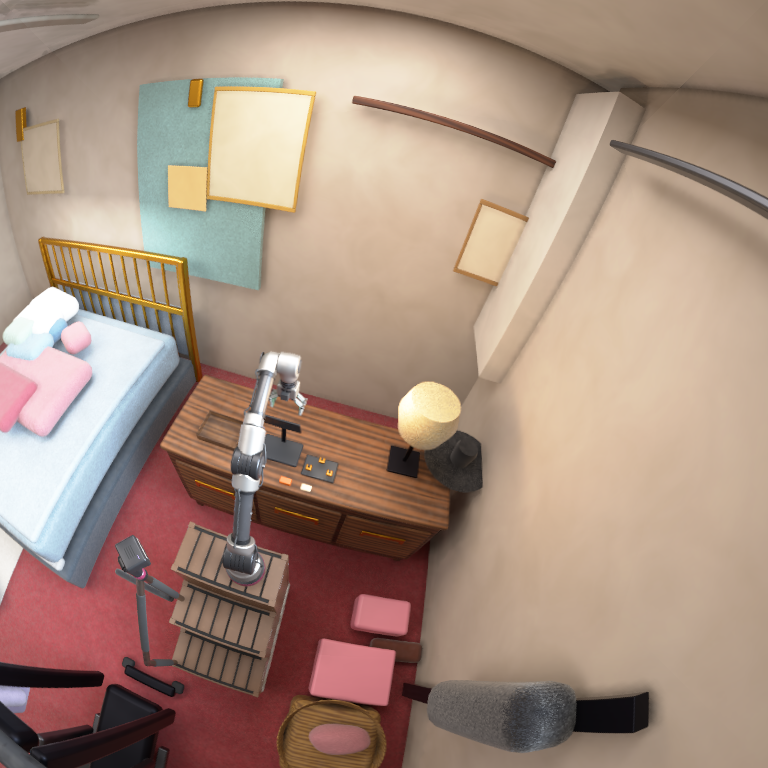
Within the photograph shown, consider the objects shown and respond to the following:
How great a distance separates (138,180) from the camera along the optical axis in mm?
1802

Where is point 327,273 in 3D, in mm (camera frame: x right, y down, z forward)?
(-394, -770, 2324)

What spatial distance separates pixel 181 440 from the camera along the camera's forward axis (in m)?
1.658

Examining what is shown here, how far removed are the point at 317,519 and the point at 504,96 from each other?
8.474 ft

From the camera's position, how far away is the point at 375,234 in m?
2.082

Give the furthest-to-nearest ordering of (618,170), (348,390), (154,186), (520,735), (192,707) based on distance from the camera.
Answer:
1. (348,390)
2. (154,186)
3. (192,707)
4. (618,170)
5. (520,735)

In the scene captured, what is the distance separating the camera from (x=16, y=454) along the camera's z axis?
1332mm

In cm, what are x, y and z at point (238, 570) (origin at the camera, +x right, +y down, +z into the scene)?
(-56.2, 72.0, 113.1)

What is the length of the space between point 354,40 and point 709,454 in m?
2.339

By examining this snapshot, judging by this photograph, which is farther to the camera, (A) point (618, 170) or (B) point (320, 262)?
(B) point (320, 262)

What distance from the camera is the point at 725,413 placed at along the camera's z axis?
54.0 centimetres

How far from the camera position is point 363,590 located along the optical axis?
6.935 ft

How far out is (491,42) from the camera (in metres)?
1.142

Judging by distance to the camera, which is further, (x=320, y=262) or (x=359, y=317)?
(x=359, y=317)

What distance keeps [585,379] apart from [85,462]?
275.3cm

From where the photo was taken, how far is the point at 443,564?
6.783ft

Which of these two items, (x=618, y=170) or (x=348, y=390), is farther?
(x=348, y=390)

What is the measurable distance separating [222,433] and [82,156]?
106.42 inches

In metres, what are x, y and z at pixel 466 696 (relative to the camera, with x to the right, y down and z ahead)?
(0.260, 0.985, 0.763)

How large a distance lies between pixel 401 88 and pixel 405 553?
2778 millimetres

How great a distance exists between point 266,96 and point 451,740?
3.518 m

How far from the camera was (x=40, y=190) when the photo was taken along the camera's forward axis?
1.743m

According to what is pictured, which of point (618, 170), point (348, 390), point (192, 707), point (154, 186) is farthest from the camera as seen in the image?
point (348, 390)
